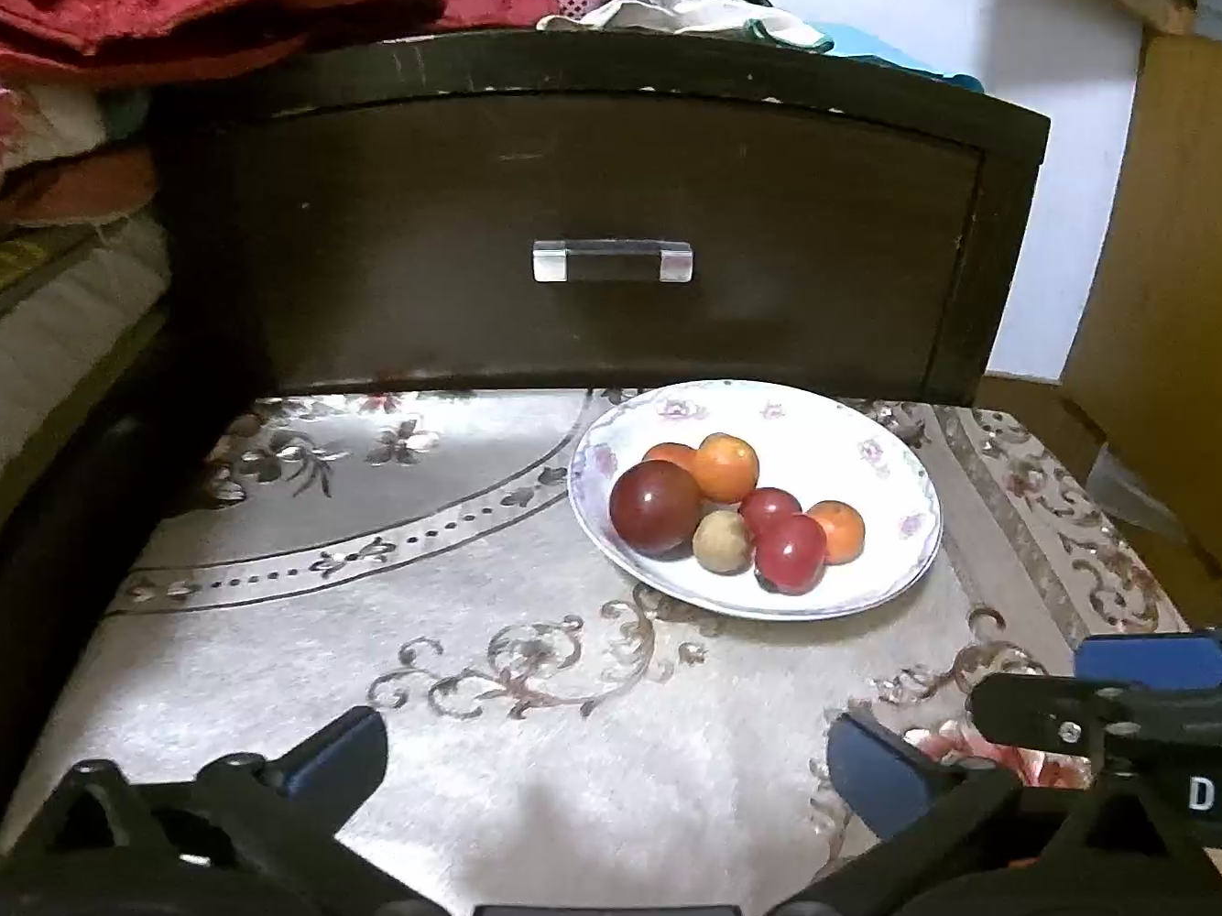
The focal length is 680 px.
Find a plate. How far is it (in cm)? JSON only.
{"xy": [821, 449], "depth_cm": 36.3}
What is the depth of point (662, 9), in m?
0.319
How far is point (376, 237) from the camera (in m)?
0.351
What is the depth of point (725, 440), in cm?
30.2
